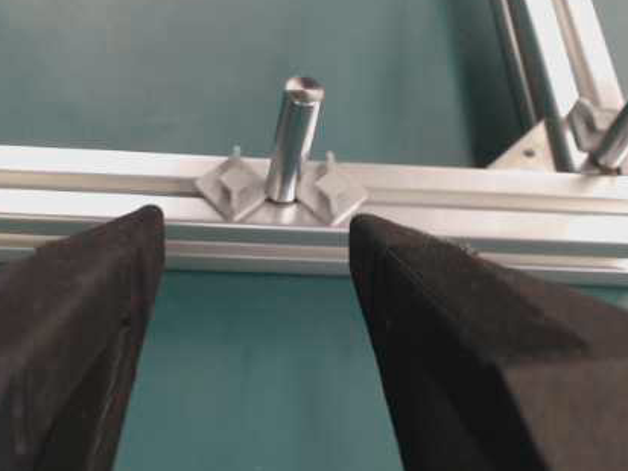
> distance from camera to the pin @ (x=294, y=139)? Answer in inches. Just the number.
12.1
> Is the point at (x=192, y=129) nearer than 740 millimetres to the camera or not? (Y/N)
Y
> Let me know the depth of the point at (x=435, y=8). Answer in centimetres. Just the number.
44.8
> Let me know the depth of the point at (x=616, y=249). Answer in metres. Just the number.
0.362
